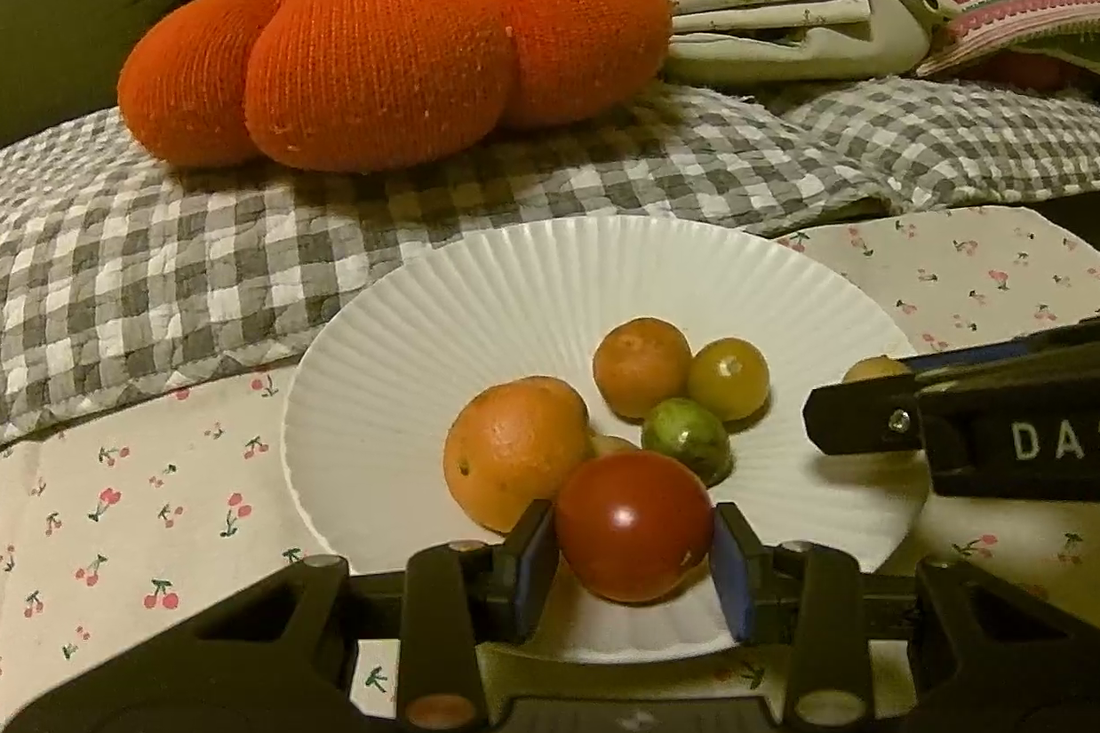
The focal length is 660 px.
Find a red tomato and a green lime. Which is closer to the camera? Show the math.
Red tomato: at (635, 529), depth ≈ 13.5 cm
Green lime: at (689, 442), depth ≈ 20.1 cm
Comparison: 13.5 < 20.1
Closer: red tomato
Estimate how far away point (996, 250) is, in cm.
35.3
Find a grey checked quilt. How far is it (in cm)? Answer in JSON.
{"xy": [200, 262], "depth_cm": 25.5}
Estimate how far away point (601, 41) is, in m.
0.304
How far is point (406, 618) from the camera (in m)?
0.080
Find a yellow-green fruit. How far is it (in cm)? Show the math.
Location: (729, 379)
Edge pixels: (696, 352), (767, 405)
Size in pixels = √((767 − 696)² + (405 − 352)²) = 89 px
Real size ≈ 3.0 cm
Distance from the camera = focal length × real size / size in pixels = 660 × 3.0 / 89 = 22.2 cm
